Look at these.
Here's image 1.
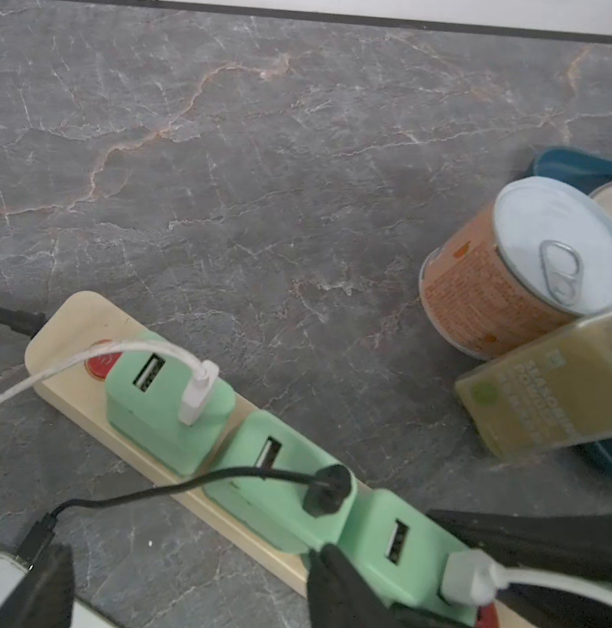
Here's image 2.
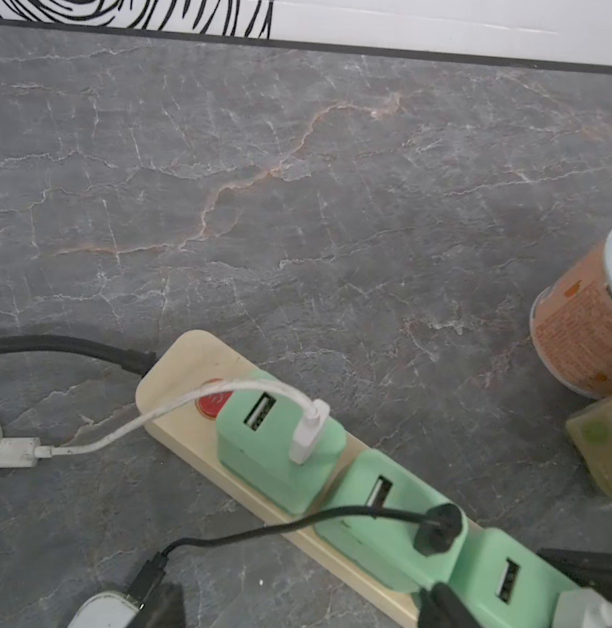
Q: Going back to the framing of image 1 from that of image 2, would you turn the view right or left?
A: right
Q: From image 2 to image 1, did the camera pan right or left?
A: right
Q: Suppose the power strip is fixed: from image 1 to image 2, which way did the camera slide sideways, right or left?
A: left
